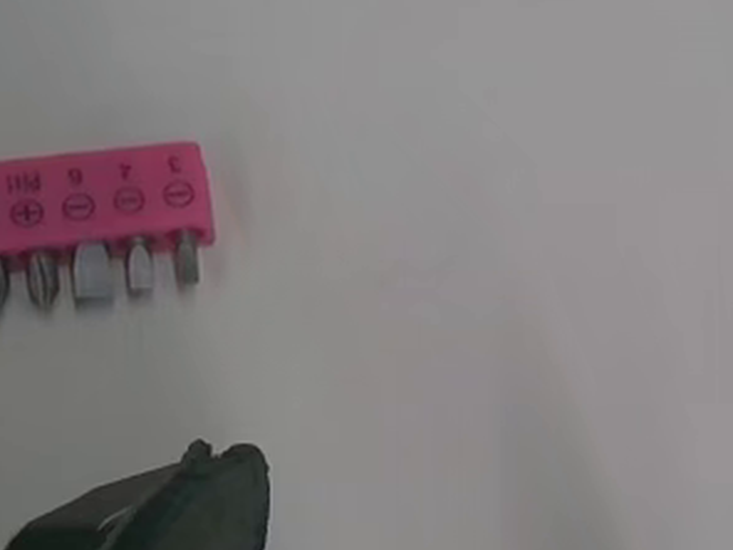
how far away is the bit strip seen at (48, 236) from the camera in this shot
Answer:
About 0.154 m.
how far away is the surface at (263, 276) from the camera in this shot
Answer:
About 0.161 m.
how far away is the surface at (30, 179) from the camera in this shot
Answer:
About 0.159 m.
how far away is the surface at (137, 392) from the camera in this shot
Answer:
About 0.153 m.
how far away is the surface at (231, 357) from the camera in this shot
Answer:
About 0.156 m.
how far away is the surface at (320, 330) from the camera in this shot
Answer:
About 0.158 m.
